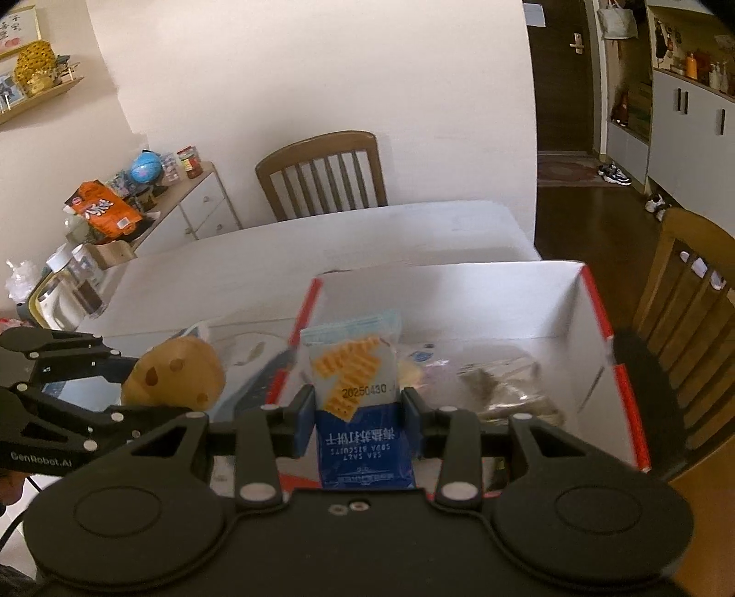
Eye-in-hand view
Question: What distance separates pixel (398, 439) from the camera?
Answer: 129 millimeters

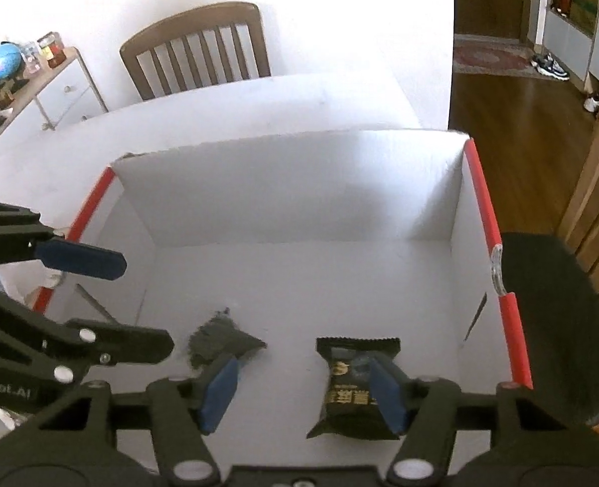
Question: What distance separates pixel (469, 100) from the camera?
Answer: 1805 millimeters

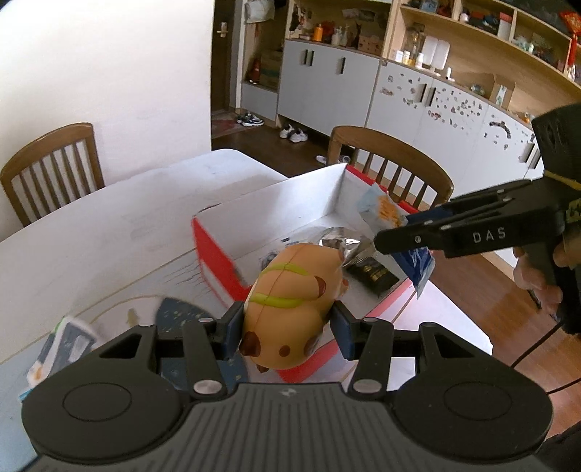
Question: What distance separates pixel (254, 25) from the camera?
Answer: 2239 millimeters

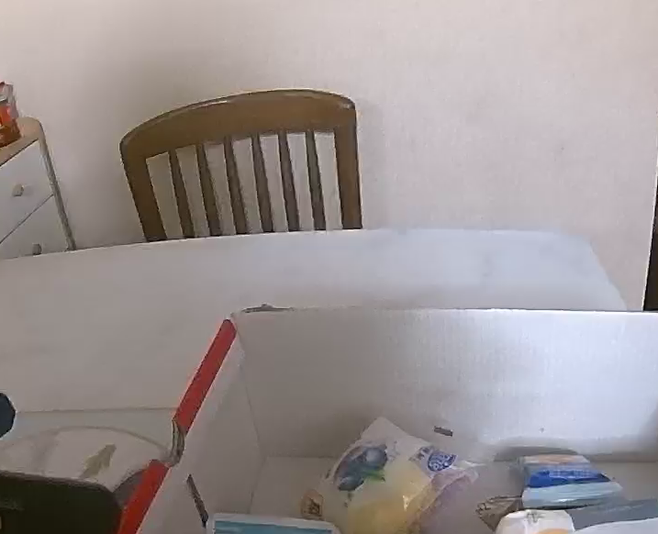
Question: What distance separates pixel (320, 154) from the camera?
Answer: 1349 millimeters

